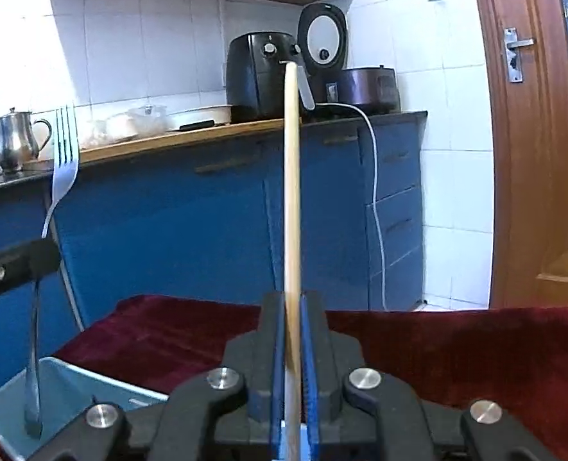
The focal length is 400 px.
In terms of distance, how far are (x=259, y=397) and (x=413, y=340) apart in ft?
1.041

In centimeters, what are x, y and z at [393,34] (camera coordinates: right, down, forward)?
(41.5, -73.9, 131.9)

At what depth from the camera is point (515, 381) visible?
263 mm

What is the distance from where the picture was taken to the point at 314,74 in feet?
4.354

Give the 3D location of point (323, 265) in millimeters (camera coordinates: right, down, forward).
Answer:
(107, 97, 1072)

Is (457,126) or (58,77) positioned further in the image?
(457,126)

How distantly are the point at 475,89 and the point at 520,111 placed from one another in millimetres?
182

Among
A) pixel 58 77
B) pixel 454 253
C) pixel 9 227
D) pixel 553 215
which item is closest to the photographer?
pixel 9 227

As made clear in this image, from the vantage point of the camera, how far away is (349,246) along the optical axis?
1146 millimetres

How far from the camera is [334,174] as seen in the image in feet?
3.466

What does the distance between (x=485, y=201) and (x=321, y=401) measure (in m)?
1.396

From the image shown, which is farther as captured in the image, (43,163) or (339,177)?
(339,177)

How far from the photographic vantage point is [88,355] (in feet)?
1.242

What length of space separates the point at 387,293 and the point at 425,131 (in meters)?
0.610

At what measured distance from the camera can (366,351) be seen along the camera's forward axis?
35.1 cm

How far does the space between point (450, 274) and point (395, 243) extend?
0.321 meters

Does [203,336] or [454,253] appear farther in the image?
[454,253]

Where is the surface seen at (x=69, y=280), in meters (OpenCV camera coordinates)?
(-0.371, 0.092, 0.608)

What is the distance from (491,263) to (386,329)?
1150 mm

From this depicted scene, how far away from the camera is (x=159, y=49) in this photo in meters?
1.152

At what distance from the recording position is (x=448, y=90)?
4.082 ft

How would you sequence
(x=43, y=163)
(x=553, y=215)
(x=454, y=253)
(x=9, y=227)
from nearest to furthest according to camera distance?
(x=9, y=227)
(x=43, y=163)
(x=553, y=215)
(x=454, y=253)

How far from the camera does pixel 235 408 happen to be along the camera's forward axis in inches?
2.97
